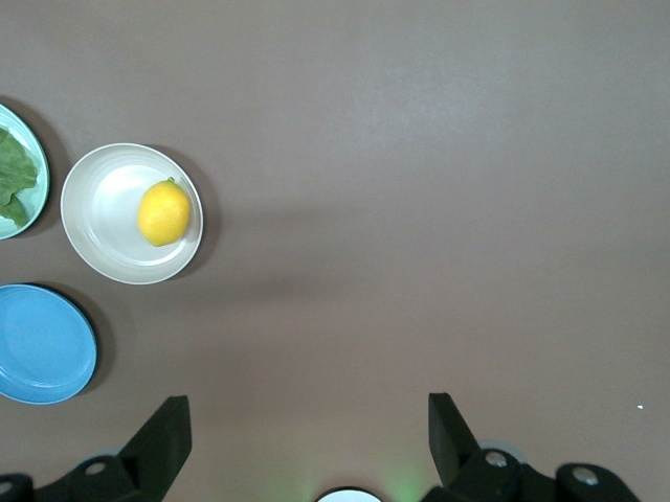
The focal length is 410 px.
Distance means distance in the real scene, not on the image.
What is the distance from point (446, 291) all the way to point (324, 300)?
0.599 feet

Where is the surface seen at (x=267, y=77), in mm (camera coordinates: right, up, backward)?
(-93, 234, -539)

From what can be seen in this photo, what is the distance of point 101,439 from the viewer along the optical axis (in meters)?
0.672

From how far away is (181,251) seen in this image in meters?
0.583

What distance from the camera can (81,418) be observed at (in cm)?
66.4

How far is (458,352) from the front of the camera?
624 mm

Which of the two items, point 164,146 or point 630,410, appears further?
point 630,410

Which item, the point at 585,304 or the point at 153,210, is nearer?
the point at 153,210

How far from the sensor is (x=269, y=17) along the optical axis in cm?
52.2

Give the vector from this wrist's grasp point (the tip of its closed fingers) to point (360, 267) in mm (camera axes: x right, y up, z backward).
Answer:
(45, 38, -432)

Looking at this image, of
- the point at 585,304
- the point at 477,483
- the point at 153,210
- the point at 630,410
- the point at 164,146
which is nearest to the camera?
the point at 477,483

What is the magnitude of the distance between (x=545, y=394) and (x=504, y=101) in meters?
0.452

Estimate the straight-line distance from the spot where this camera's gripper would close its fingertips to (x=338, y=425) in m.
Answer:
0.540

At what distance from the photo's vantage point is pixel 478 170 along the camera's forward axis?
1.841ft

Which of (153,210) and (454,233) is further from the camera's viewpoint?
(454,233)

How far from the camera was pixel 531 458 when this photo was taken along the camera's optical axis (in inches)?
26.19

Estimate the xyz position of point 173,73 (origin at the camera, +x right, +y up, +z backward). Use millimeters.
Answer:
(-220, 240, -540)

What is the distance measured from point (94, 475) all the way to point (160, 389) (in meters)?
0.616

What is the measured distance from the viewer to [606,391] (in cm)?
63.4

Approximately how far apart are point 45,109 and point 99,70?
9.6 centimetres

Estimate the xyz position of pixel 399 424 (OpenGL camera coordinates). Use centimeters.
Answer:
(10.0, -27.8, -65.4)

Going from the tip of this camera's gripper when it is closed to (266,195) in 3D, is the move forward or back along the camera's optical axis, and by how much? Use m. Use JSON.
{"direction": "forward", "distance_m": 0.411}

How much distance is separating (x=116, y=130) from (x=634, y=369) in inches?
33.45

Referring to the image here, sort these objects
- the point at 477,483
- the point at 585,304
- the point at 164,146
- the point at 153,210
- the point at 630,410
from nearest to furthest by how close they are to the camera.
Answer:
the point at 477,483, the point at 153,210, the point at 164,146, the point at 585,304, the point at 630,410

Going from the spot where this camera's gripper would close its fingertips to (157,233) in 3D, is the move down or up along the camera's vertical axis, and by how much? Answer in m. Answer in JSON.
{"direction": "up", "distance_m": 0.084}

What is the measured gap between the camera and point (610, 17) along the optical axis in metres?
0.514

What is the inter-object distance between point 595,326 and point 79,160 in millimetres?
796
